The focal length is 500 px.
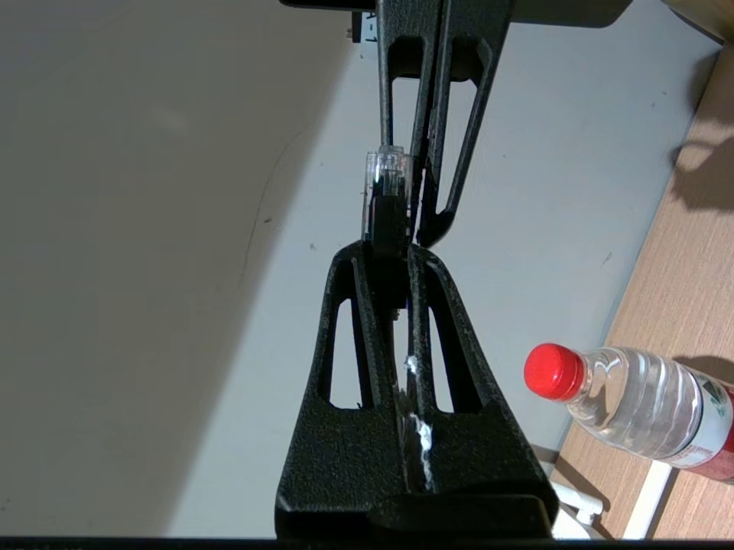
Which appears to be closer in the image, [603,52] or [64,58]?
[64,58]

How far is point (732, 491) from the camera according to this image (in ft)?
1.21

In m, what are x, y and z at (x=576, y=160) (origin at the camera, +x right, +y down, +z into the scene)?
(0.215, -0.118, 0.516)

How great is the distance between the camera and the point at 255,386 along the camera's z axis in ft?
1.53

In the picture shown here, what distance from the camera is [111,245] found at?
0.43 metres

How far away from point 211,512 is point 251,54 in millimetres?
433

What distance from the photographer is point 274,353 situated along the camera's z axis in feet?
1.54

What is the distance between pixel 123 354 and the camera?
0.44 metres

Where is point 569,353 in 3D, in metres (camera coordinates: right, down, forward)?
(0.123, 0.047, 0.303)

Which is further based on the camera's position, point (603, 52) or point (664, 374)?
point (603, 52)

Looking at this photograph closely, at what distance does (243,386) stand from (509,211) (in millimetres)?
314

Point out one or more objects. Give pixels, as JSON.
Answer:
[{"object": "ethernet cable", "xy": [384, 206]}]

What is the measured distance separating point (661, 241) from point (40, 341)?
0.61 metres

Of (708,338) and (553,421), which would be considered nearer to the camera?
(708,338)

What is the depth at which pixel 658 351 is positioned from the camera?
18.73 inches

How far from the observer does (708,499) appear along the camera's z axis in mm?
381

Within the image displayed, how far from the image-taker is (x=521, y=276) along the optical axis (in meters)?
0.51

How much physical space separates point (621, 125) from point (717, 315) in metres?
0.21
